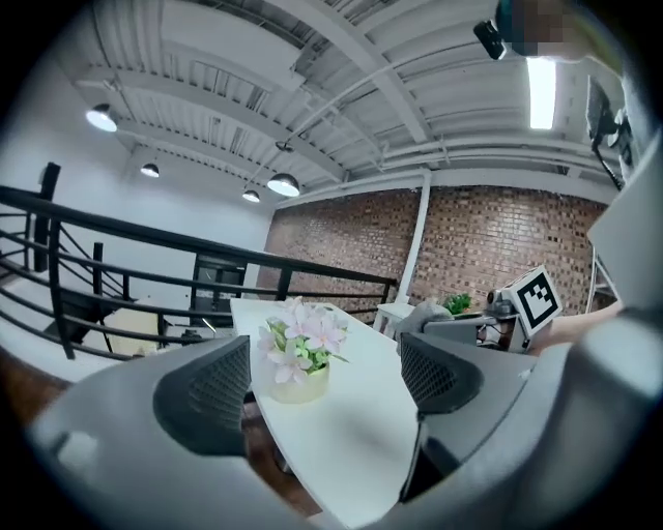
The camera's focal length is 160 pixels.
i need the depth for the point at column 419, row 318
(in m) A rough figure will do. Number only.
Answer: 0.21
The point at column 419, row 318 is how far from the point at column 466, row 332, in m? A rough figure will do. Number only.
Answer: 0.08
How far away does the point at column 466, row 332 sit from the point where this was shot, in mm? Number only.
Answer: 140
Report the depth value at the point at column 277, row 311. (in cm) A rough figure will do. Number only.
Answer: 69
